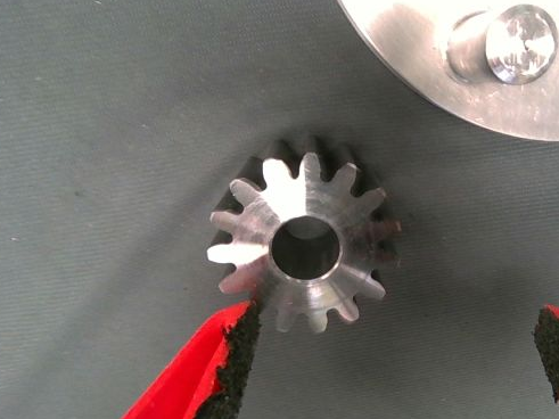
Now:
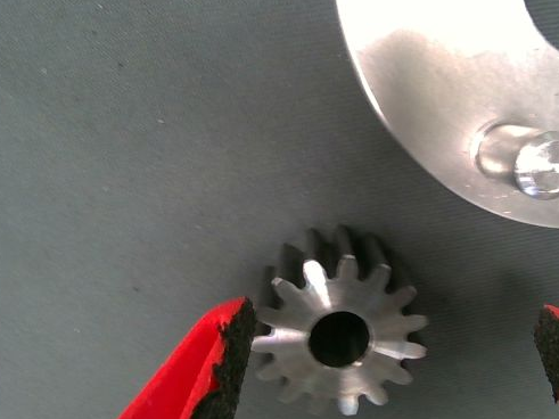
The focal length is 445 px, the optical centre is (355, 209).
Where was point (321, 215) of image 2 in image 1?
[279, 118]
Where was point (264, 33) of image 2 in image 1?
out of view
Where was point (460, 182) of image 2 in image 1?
[430, 84]
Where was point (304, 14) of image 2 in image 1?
out of view
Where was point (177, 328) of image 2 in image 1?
[123, 240]
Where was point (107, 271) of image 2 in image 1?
[44, 174]
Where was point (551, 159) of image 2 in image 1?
[523, 35]
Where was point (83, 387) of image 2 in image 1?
[23, 303]
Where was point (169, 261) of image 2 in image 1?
[112, 164]
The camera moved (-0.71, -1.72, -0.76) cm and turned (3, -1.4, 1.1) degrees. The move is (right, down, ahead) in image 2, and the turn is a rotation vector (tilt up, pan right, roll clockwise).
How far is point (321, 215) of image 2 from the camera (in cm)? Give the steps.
Same point in image 1: (279, 118)
Lens distortion: small
Corrected for the turn = (279, 118) rotated by (-3, 1.4, -1.1) degrees = (289, 144)
Parallax in y = 144 - 215 = -71 px
Pixels from centre = 144 - 209 = -65 px
Depth = (focal length * move down - pixels from centre * move ahead) / parallax = (445 * (-1.72) - (-65) * (-0.76)) / (-71) = (-765.4 - 49.4) / (-71) = -814.8 / (-71) = 11.5 cm
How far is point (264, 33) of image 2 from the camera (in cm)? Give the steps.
Same point in image 1: out of view, so can't triangulate
Depth by eye: about 10.1 cm
